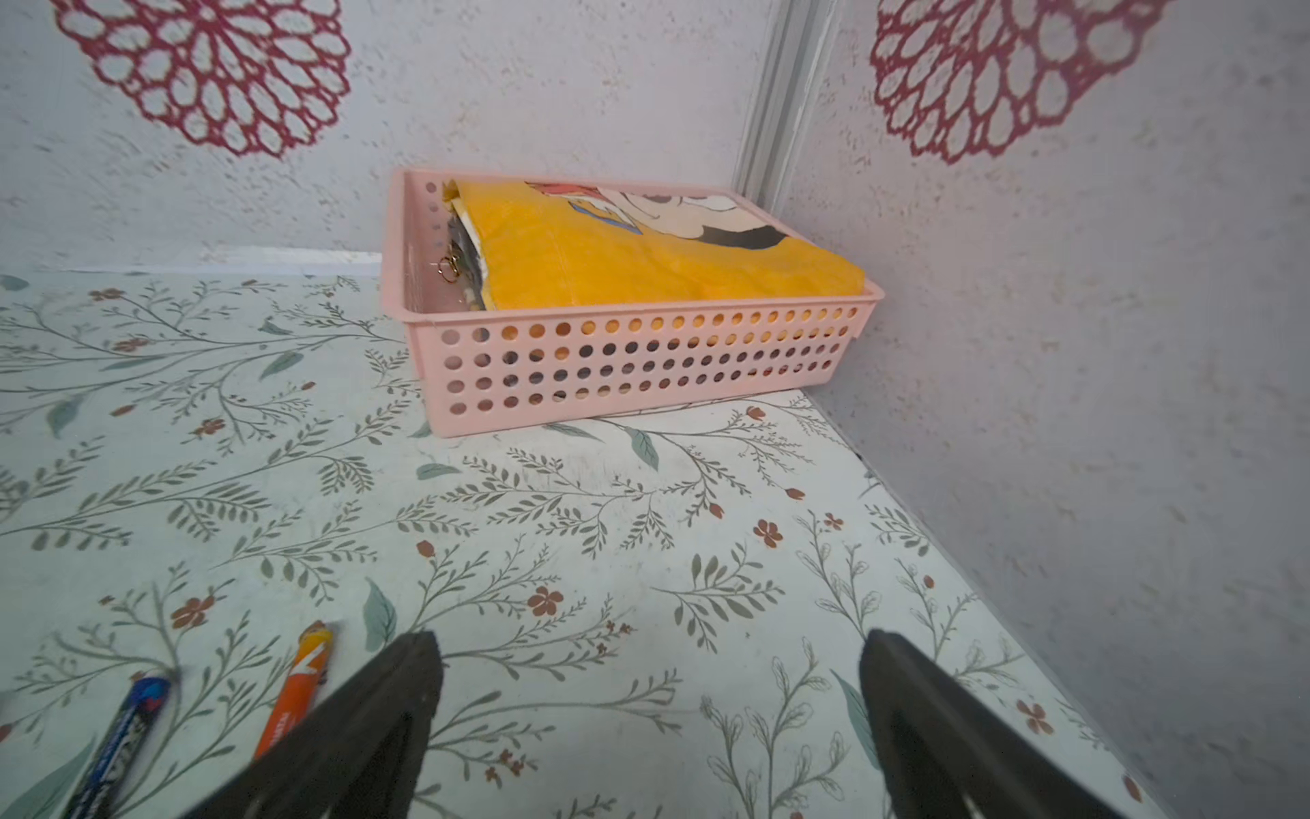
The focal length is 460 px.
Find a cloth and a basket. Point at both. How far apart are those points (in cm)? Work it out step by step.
Cloth: at (637, 256), depth ≈ 29.3 cm
Basket: at (637, 361), depth ≈ 29.3 cm
Gap in the image plane ≈ 6.2 cm
Depth gap = 29.3 − 29.3 = 0.0 cm
Straight-line distance = √(gap in the image plane² + depth gap²) = √(6.2² + 0.0²) = 6.2 cm
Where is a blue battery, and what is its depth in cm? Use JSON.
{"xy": [121, 737], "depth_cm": 14.6}
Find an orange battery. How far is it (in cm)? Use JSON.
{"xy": [298, 692], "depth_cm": 16.4}
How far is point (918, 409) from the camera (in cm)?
35.6
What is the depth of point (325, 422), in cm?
27.2
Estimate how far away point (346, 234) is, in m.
0.427
